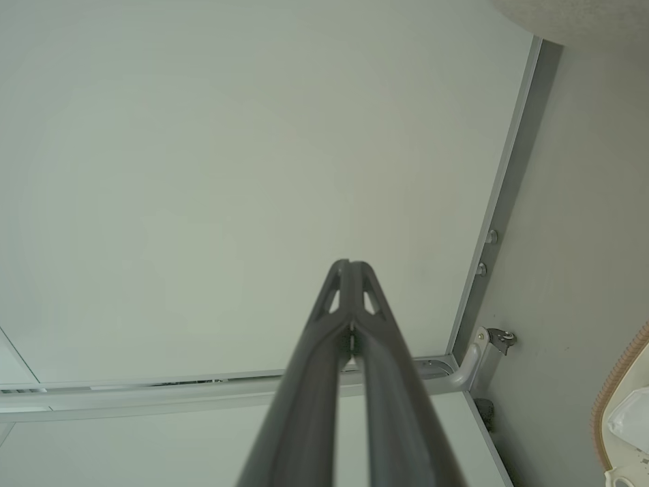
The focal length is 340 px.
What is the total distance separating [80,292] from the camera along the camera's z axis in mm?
747

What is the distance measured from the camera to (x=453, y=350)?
0.995 m

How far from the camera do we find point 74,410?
0.795 metres

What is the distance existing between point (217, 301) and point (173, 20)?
550mm

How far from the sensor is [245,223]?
697 mm

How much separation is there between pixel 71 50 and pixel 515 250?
91.4 cm

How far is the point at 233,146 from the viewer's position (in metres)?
0.620

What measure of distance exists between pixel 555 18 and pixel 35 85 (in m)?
0.715

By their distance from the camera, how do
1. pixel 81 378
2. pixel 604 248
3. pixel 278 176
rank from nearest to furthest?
pixel 604 248 → pixel 278 176 → pixel 81 378

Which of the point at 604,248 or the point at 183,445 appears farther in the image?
the point at 183,445

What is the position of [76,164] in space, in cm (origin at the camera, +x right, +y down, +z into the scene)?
(-44.3, -14.1, 60.7)

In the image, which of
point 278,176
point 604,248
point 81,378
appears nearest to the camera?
point 604,248

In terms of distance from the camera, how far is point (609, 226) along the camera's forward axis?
19.41 inches

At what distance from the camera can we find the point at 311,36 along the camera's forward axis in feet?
1.762

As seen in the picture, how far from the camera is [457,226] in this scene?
2.388 feet

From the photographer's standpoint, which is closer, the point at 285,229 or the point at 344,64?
the point at 344,64

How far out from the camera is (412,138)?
2.055ft

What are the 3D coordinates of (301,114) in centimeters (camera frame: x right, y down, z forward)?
(-4.0, -23.1, 59.8)

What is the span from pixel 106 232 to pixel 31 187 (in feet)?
0.472

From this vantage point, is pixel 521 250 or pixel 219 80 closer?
pixel 219 80

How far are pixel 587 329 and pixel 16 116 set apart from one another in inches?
40.37

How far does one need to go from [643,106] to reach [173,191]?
2.523 feet

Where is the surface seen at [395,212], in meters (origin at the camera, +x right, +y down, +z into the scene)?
(0.152, -0.066, 0.705)
